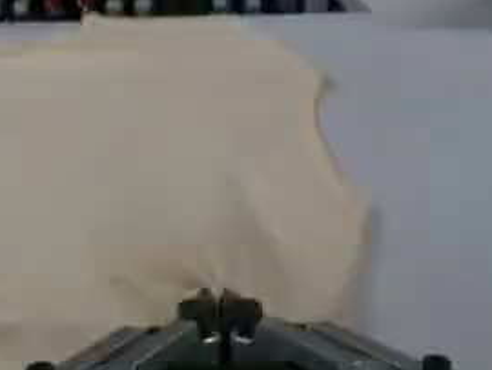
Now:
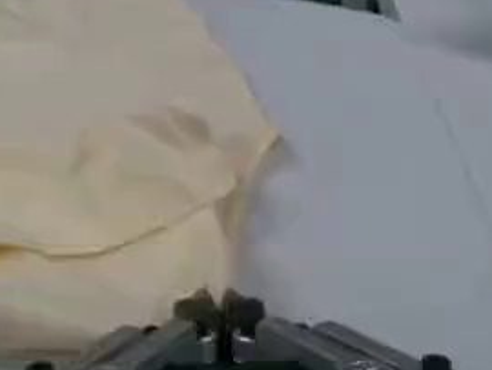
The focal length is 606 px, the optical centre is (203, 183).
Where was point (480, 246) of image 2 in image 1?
[491, 164]
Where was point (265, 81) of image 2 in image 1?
[284, 82]
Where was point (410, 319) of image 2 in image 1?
[458, 222]
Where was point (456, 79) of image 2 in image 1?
[432, 49]
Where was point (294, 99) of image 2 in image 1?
[312, 91]
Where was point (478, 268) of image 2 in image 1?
out of view
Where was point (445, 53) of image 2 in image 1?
[417, 31]
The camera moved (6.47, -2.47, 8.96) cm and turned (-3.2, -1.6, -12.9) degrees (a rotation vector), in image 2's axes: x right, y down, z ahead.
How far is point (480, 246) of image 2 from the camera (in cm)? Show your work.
Match in image 1: (491, 164)
Lens distortion: small
With the camera's turn undone = (491, 164) rotated by (3.2, 1.6, 12.9) degrees = (513, 198)
Disparity in y = 198 - 246 = -48 px
Pixels from centre = 198 - 183 = 15 px
Depth = (focal length * move down - pixels from centre * move ahead) / disparity = (606 * (-2.47) - 15 * 8.96) / (-48) = (-1496.82 - 134.4) / (-48) = -1631.22 / (-48) = 34.0 cm
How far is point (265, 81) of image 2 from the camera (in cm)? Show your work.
Match in image 1: (284, 82)
Lens distortion: small
With the camera's turn undone = (284, 82) rotated by (3.2, 1.6, 12.9) degrees = (327, 70)
Disparity in x = 327 - 265 = 62 px
Pixels from centre = 327 - 203 = 124 px
Depth = (focal length * move right - pixels from centre * move ahead) / disparity = (606 * 6.47 - 124 * 8.96) / 62 = (3920.82 - 1111.04) / 62 = 2809.78 / 62 = 45.3 cm
